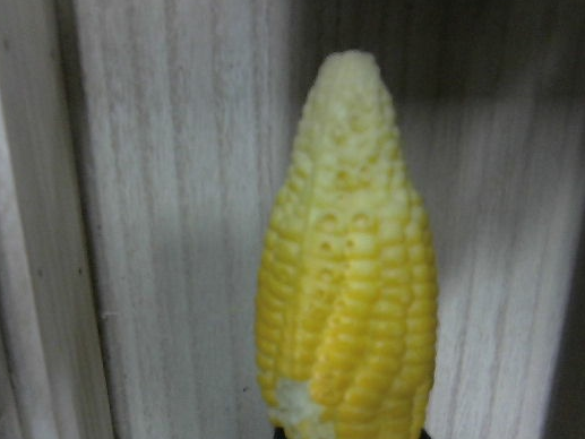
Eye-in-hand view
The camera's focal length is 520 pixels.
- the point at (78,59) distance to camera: 15.8cm.
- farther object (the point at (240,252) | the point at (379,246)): The point at (240,252).
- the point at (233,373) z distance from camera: 19.6cm.
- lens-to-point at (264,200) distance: 17.6cm.
